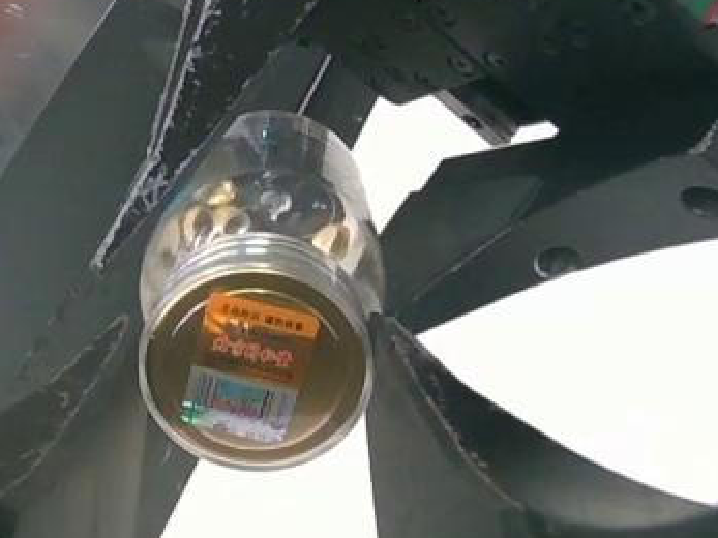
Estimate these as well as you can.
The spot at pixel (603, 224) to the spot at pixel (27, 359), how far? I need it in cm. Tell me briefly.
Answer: That's roughly 32.2 centimetres.
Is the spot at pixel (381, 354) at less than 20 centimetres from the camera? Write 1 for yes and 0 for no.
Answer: 1
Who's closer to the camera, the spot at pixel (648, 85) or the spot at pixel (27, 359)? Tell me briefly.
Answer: The spot at pixel (648, 85), I think.
